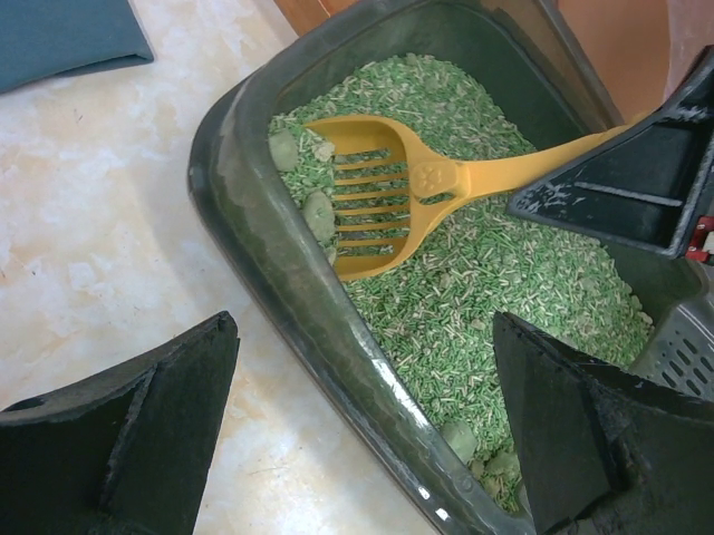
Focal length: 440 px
Taking depth into account, pixel 594,394 and pixel 587,178 are 15.4 centimeters apart.
The distance from the camera to pixel 584,338 exceeds that to pixel 587,178 by 10.8 centimeters.
Of pixel 594,394 and pixel 202,376, the camera is closer to pixel 594,394.
The camera sees pixel 98,204 at a depth of 27.0 centimeters.
